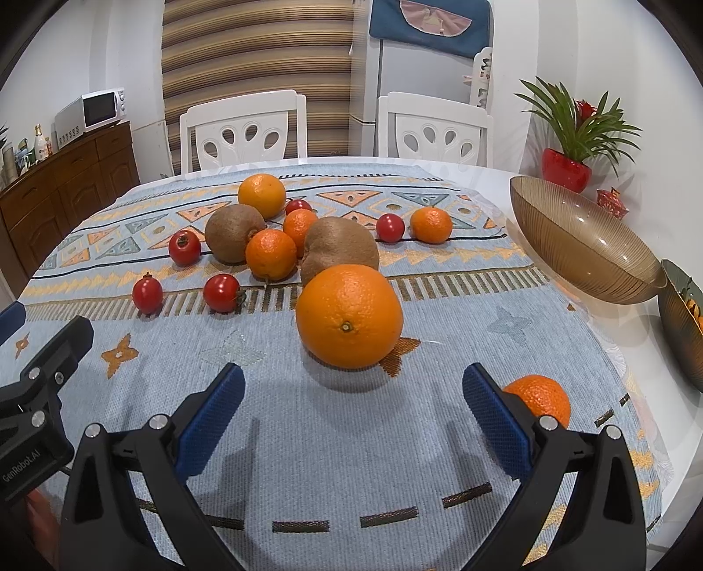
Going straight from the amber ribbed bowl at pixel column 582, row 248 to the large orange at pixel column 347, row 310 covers 229 mm.
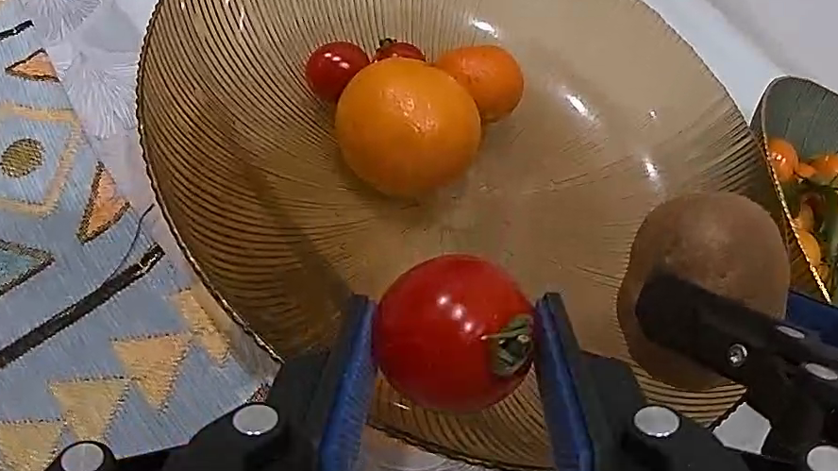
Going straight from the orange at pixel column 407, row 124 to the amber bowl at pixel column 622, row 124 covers 140 mm.
